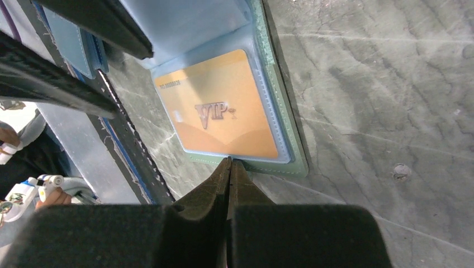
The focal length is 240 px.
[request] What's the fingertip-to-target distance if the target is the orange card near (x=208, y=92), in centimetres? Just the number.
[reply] 4.6
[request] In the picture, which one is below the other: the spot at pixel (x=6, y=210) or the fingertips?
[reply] the spot at pixel (x=6, y=210)
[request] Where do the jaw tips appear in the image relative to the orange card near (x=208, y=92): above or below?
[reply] below
